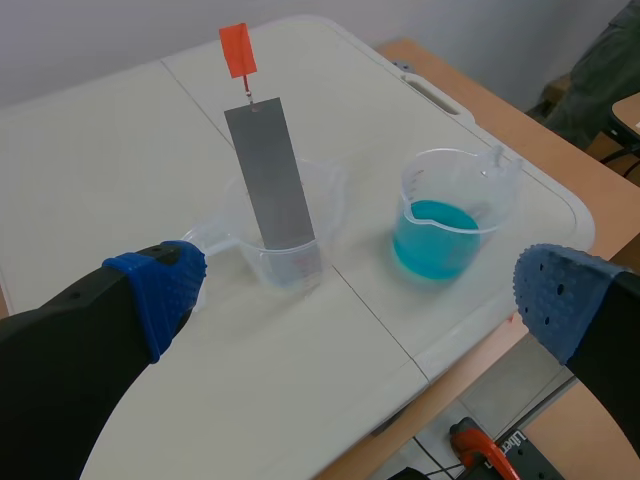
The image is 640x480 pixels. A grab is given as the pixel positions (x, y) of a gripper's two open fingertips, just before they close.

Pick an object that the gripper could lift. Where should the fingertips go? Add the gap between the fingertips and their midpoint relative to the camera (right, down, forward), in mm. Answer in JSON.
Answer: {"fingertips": [[208, 146], [303, 128]], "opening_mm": 78, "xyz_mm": [-53, -89, 317]}

